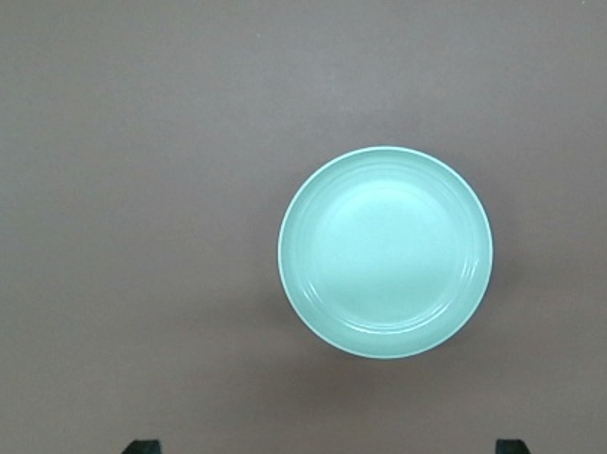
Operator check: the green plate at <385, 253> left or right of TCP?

Right.

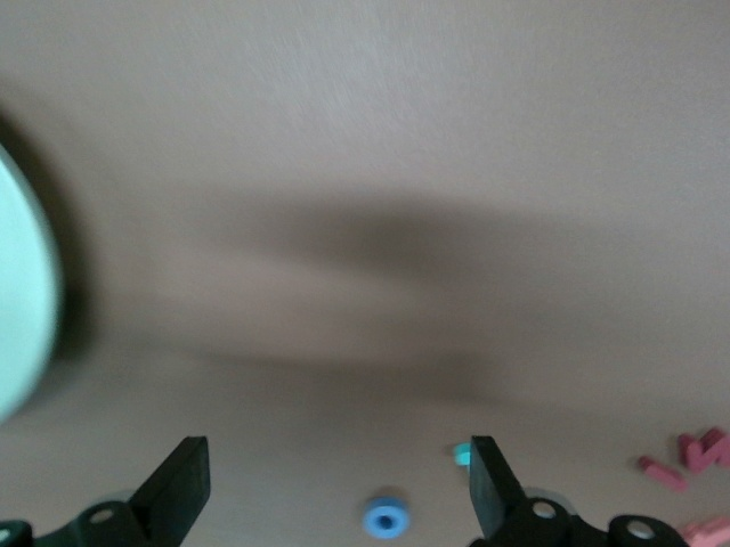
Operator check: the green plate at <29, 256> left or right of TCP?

Left.

